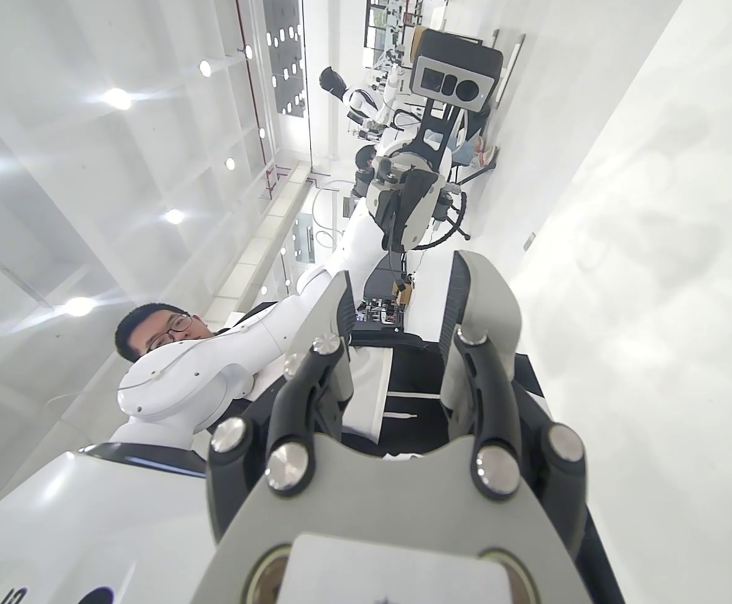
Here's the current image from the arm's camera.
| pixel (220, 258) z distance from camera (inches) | 217.2 |
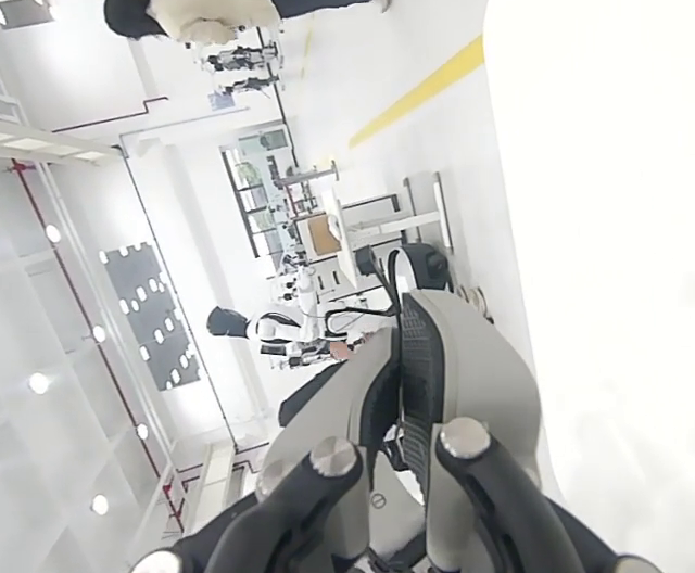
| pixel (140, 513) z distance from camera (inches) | 240.8 |
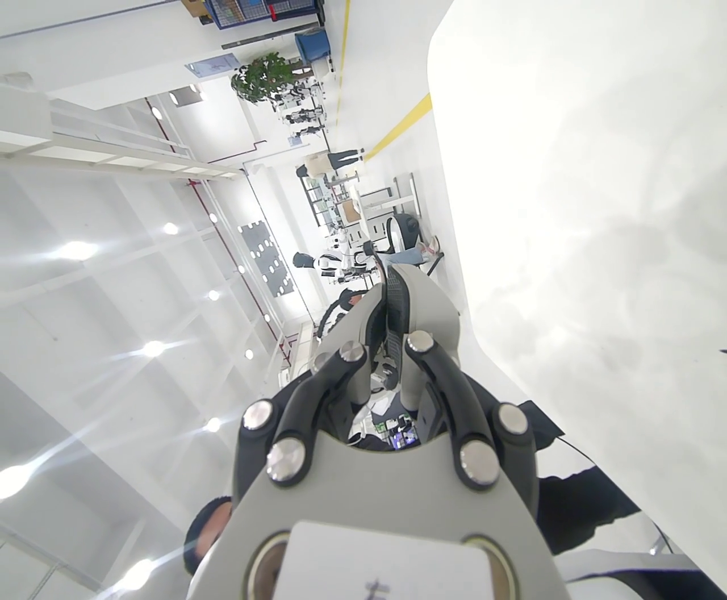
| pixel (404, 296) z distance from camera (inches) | 4.1 |
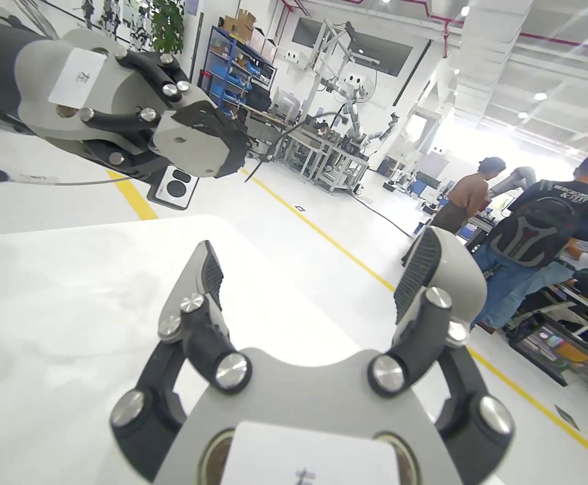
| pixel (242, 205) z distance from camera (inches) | 82.9 |
